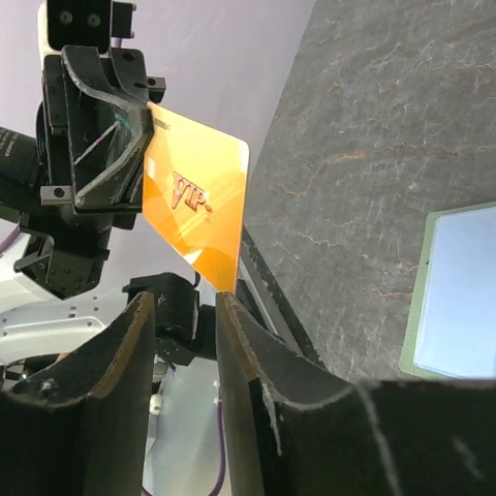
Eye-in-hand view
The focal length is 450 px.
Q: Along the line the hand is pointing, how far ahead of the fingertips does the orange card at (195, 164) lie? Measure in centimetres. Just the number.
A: 4
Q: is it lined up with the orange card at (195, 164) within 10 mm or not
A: No.
